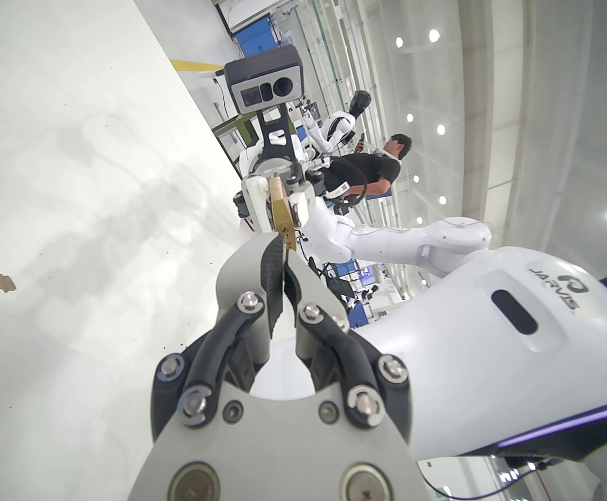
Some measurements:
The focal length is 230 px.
Q1. The point at 418,194 vs the point at 352,40: is the first one nearer the camera? Write 1 for yes and 0 for no.
A1. 0

Q2. Checking: how far is the point at 401,52 from my camera right now (m)? Leave out the unit.
A2. 4.03

Q3. Estimate how far the point at 352,40 lies from the point at 418,194 in the physical scene. I need it in m. Leave out the unit.
A3. 3.59

Q4. Is the gap between the camera and the point at 463,464 smaller than 1.7 m? Write 1 for yes and 0 for no.
A4. 0

Q5. What is the direct line distance between the point at 131,35 and the point at 296,290 (m)? Leave out the unit.
A5. 0.57

